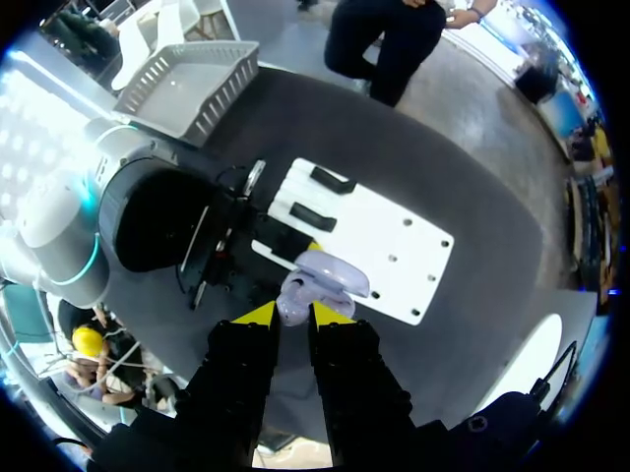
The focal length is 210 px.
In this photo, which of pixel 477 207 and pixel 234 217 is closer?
pixel 234 217

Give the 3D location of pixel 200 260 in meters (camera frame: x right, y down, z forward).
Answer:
(-0.074, 0.021, 0.135)

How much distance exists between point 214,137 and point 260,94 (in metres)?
0.119

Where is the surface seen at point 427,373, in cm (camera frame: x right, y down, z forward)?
(22.8, 26.3, 26.3)

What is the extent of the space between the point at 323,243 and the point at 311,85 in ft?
0.971

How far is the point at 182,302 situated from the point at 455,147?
1.897 feet

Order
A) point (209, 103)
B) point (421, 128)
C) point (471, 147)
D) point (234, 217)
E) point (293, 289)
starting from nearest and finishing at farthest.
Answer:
point (293, 289) → point (234, 217) → point (209, 103) → point (421, 128) → point (471, 147)

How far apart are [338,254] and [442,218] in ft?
0.615

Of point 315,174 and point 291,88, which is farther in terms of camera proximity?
point 291,88

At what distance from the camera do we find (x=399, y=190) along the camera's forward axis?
0.299 meters

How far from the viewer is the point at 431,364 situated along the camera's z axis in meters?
0.265

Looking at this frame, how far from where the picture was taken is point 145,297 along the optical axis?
0.314 m

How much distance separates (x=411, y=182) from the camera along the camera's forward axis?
29.8cm

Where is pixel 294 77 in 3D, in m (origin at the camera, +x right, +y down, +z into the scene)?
(-0.017, -0.302, 0.329)

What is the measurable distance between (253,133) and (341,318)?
32.7 cm

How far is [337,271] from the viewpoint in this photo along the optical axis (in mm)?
112

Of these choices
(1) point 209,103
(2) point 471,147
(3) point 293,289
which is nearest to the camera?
(3) point 293,289

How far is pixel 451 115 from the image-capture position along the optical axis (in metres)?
1.003

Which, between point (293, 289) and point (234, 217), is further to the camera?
point (234, 217)

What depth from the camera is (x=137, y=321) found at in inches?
12.26

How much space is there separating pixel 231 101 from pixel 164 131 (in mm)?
141

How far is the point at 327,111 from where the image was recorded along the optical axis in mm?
318

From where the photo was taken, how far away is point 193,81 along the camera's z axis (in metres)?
0.351
